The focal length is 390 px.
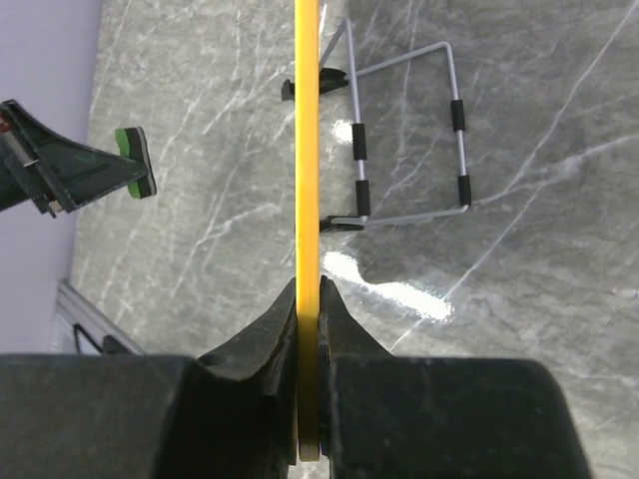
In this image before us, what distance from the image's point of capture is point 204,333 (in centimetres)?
55.0

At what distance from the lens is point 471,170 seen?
13.42 inches

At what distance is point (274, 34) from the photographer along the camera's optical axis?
45.2 centimetres

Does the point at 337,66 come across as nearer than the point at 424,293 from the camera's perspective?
No

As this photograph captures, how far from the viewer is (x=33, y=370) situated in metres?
0.033

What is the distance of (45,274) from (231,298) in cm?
49.2

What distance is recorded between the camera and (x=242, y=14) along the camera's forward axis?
478 mm

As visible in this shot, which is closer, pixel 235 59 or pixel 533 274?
pixel 533 274

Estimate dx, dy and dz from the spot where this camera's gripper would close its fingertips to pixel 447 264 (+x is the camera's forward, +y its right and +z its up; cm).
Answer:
(20.8, 11.5, -0.6)

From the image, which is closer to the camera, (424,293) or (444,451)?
(444,451)

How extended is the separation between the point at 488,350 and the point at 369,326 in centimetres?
11.7

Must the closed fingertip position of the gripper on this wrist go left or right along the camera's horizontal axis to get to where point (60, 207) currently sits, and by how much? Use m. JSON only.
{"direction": "left", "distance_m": 0.230}

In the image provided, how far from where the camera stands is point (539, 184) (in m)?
0.313

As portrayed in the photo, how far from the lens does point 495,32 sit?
0.324 m

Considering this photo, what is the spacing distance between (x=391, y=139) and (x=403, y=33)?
3.88 inches

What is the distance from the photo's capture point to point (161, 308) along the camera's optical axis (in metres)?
0.604

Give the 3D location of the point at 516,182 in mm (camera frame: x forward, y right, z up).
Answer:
(322, 156, 46)

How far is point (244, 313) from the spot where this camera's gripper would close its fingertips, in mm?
378

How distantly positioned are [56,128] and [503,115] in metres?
0.724

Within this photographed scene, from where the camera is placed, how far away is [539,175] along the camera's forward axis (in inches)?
12.31

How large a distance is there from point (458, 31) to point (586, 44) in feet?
0.328

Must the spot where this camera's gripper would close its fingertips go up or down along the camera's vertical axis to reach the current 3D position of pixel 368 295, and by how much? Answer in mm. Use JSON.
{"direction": "down", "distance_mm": 41}

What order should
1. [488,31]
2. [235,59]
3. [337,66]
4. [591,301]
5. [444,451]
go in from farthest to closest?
1. [235,59]
2. [337,66]
3. [488,31]
4. [591,301]
5. [444,451]

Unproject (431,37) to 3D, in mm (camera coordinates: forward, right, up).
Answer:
(354, 95, 182)

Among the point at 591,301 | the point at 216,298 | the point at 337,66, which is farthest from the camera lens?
the point at 216,298

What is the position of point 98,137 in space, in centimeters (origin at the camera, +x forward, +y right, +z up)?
(67.8, -40.0, 17.5)

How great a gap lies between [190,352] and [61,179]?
0.313 metres
